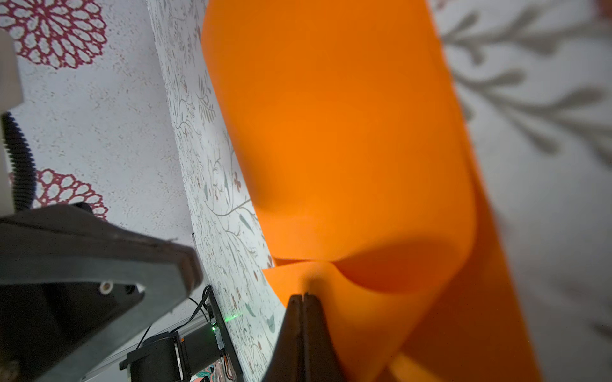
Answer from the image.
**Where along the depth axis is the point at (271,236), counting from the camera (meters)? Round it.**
About 0.12 meters.

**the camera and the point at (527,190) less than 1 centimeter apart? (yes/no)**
No

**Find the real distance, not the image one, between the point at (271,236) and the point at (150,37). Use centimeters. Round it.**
It's about 58 centimeters.

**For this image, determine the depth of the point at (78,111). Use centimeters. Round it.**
The depth is 44 centimeters.

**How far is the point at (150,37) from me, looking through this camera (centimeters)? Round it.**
The depth is 47 centimeters.

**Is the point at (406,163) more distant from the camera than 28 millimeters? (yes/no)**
Yes

